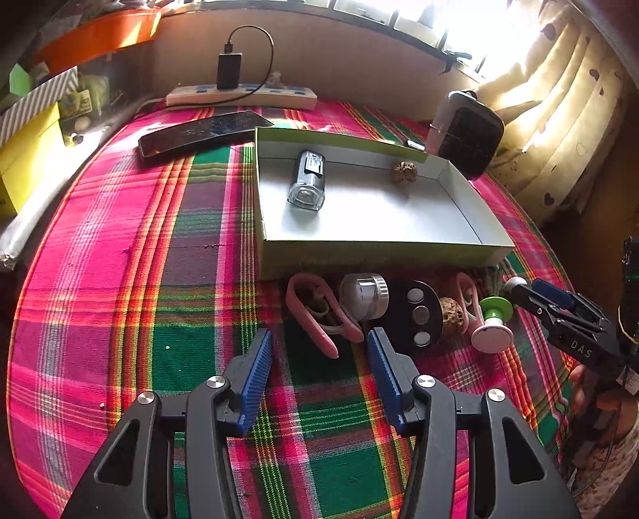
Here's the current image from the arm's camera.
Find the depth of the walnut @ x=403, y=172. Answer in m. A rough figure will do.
around 0.23 m
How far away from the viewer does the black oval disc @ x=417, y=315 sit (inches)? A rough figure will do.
around 5 in
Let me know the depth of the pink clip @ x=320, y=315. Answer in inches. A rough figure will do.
around 5 in
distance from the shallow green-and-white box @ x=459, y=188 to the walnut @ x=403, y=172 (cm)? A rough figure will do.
around 9 cm
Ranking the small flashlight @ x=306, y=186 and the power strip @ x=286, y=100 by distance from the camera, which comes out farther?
the power strip
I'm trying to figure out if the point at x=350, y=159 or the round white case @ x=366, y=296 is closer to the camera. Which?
the round white case @ x=366, y=296
